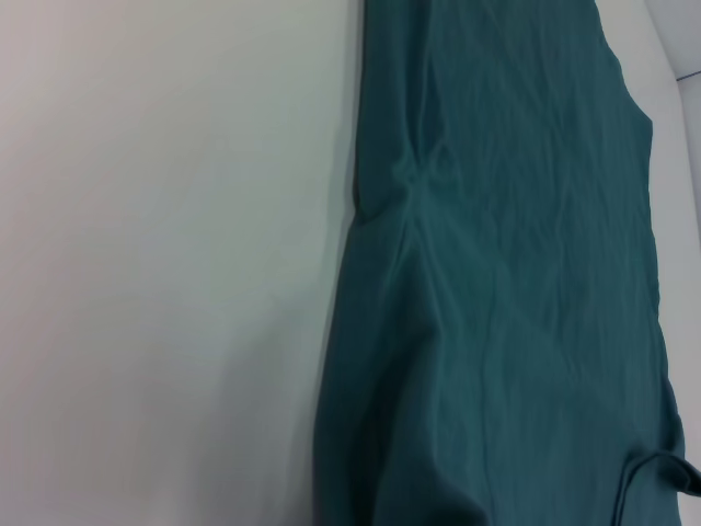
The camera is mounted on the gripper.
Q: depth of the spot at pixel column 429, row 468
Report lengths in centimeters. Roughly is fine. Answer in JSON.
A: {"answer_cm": 22}
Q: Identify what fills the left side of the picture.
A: A plain, pale flat surface.
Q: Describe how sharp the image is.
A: Somewhat soft and slightly blurry.
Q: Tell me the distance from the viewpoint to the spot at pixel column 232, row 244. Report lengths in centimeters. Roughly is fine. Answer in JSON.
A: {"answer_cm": 21}
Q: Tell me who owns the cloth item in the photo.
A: Can't tell from the photo.
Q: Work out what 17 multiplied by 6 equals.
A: 17 multiplied by 6 equals 102.
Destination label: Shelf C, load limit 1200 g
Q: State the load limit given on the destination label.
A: 1200 g
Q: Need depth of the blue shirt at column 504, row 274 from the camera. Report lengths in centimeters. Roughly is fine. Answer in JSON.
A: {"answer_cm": 35}
